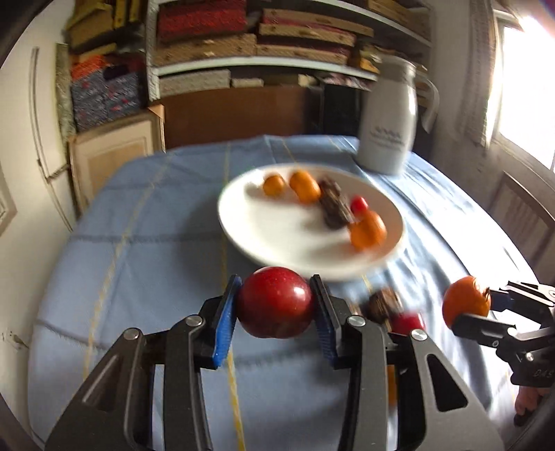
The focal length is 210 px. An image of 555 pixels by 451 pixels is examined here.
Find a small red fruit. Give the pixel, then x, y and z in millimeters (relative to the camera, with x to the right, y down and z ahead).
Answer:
(409,323), at (119, 83, 147)

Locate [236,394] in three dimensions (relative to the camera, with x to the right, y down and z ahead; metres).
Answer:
(-0.031, 0.133, 0.131)

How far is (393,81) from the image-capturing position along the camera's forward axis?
335 millimetres

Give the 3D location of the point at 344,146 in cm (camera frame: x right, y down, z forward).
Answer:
(20.8, -24.6, 58.3)

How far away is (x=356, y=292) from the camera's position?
8.35 inches

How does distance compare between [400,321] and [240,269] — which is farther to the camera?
[240,269]

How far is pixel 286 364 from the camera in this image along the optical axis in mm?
155

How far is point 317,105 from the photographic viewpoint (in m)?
1.06

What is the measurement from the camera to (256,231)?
27.2cm

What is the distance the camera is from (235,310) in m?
0.10

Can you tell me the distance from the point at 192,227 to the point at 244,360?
0.640 feet

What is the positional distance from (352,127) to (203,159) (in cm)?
96.7

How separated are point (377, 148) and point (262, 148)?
0.29 meters

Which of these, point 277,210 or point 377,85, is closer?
point 277,210

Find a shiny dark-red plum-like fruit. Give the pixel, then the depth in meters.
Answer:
(275, 302), 0.092 meters

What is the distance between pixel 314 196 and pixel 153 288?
0.25m

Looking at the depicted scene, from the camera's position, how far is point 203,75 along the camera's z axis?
0.88 m

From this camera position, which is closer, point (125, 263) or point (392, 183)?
point (125, 263)

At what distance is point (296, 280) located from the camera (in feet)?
0.34
